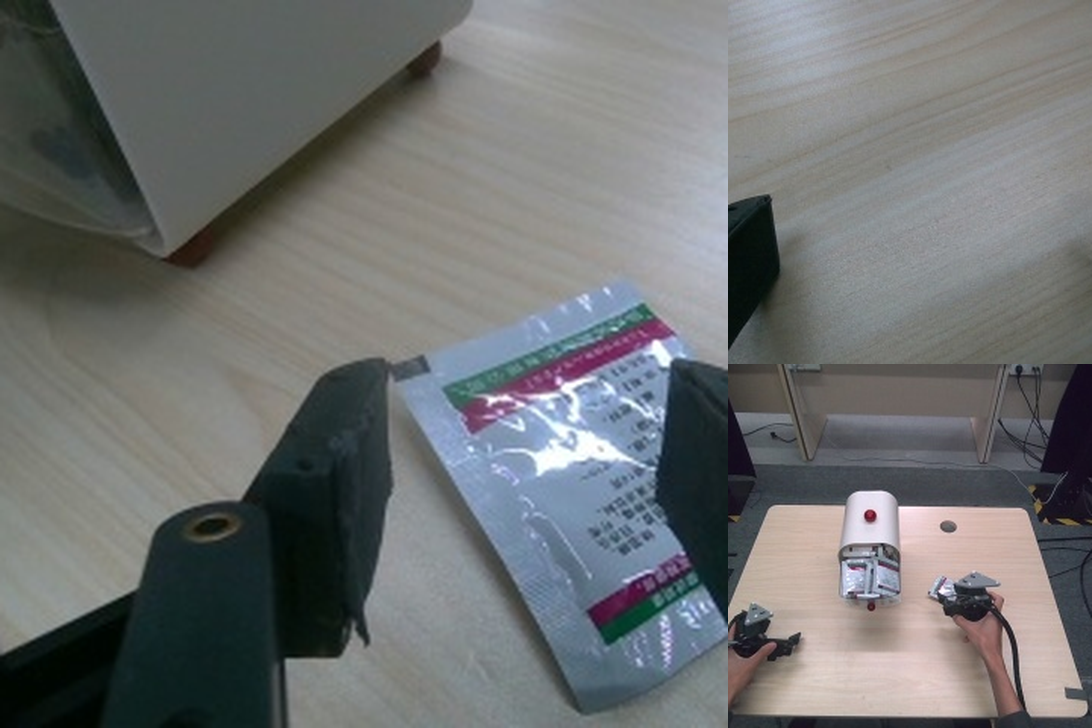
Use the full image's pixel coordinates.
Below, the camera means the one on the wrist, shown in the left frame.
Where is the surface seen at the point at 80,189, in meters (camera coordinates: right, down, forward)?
(-0.066, -0.042, 0.169)

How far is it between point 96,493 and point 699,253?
0.170 m

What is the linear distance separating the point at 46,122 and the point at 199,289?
56 millimetres

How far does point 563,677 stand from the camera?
11.9 centimetres

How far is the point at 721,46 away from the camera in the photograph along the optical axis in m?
0.247

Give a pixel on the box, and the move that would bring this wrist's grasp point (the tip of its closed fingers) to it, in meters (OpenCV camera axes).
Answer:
(234, 92), offset (-0.058, -0.074, 0.062)

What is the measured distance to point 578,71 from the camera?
9.67 inches

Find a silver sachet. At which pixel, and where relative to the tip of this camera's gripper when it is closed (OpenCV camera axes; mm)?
(568, 486), offset (16, 19, 22)

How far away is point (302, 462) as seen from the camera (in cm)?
7.4

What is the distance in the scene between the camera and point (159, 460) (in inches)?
6.37

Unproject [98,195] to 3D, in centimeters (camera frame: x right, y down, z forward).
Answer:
(-6.2, -4.0, 16.8)

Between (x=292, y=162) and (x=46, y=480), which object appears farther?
(x=292, y=162)

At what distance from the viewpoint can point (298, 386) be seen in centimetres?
16.9

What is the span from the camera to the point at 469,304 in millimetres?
179

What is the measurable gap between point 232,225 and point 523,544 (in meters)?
0.134

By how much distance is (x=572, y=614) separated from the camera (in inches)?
4.65

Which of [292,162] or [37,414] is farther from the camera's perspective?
[292,162]

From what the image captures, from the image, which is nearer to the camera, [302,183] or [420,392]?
[420,392]

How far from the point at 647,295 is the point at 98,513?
0.480ft
